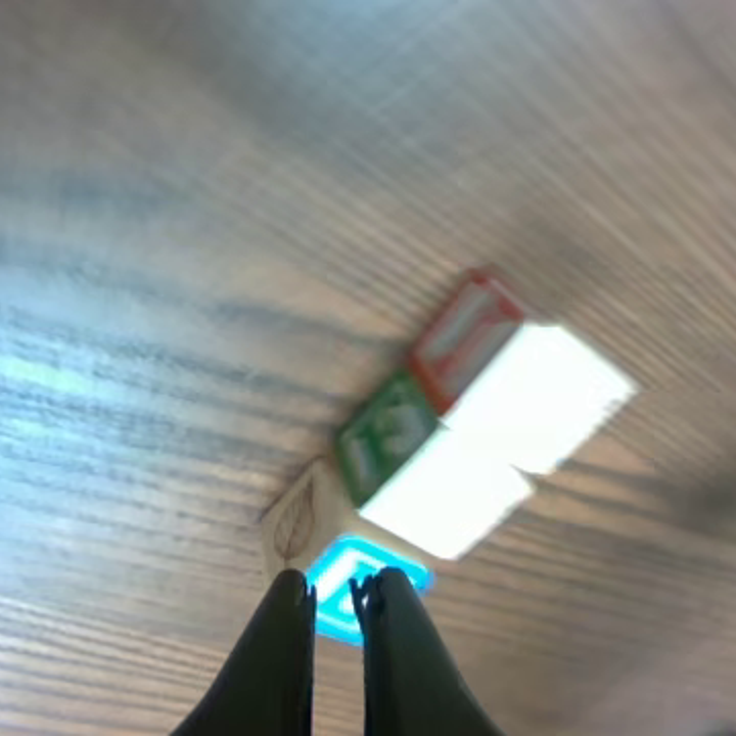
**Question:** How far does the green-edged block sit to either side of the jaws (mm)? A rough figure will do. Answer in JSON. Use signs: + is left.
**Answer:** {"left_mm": -15}

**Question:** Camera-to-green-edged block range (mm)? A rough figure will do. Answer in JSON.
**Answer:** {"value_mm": 160}

